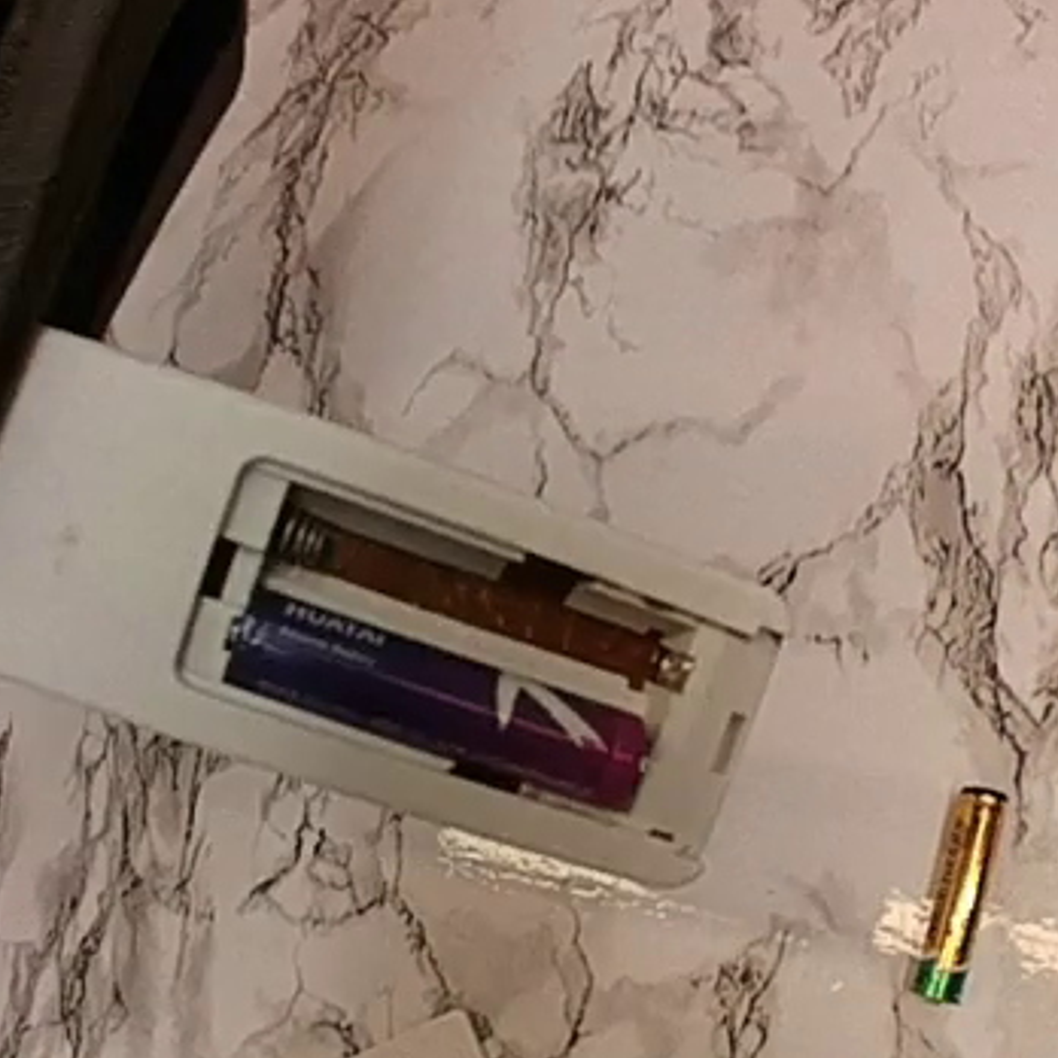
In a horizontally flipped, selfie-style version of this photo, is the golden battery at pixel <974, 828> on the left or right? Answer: left
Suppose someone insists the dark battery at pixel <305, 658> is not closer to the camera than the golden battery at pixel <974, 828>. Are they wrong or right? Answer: wrong
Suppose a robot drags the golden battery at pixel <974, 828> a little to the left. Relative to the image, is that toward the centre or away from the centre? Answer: toward the centre
